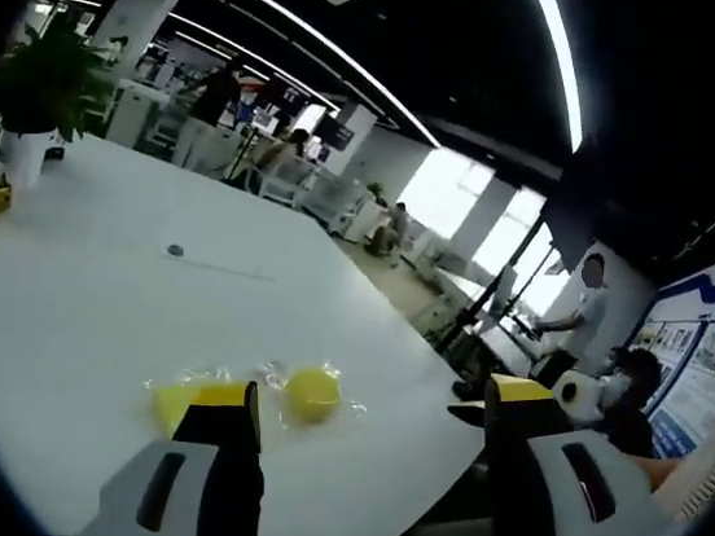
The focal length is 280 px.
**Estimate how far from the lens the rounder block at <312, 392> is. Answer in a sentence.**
The distance between the lens and the rounder block at <312, 392> is 35.6 centimeters.

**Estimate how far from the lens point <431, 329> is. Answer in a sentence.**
The distance between the lens and point <431, 329> is 324.8 centimeters.

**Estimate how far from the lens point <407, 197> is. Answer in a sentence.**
The distance between the lens and point <407, 197> is 569.7 centimeters.

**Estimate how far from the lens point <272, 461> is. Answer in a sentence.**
The distance between the lens and point <272, 461> is 25.8 centimeters.

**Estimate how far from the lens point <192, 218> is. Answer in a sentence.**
The distance between the lens and point <192, 218> is 62.6 centimeters.

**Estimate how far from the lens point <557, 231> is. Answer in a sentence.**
The distance between the lens and point <557, 231> is 69.1 centimeters.

